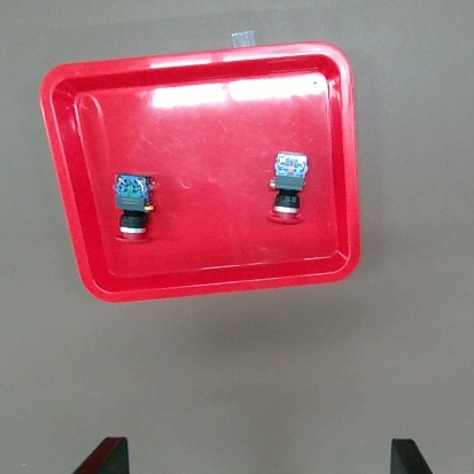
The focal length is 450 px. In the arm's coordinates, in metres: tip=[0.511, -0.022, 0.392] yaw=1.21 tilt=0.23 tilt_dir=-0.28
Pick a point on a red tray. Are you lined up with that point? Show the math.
Red tray: at (200, 121)
Where the gripper would land: (273, 230)
Gap right in the picture: about -0.079 m
Gap up in the picture: about 0.128 m
Picture right, in the arm's axes = (cos(yaw), sin(yaw)) = (cos(1.21), sin(1.21)) = (0.353, 0.936)
Picture up, in the arm's axes = (-sin(yaw), cos(yaw)) = (-0.936, 0.353)
Move = gap right * picture right + gap up * picture up = -0.079 * (0.353, 0.936) + 0.128 * (-0.936, 0.353) = (-0.148, -0.029) m
New position = tip + move = (0.511, -0.022) + (-0.148, -0.029) = (0.363, -0.051) m
Length of the move = sqrt((-0.148)^2 + (-0.029)^2) = 0.151 m
Lined up (within 0.02 m)? 0.151 >= 0.02, so no
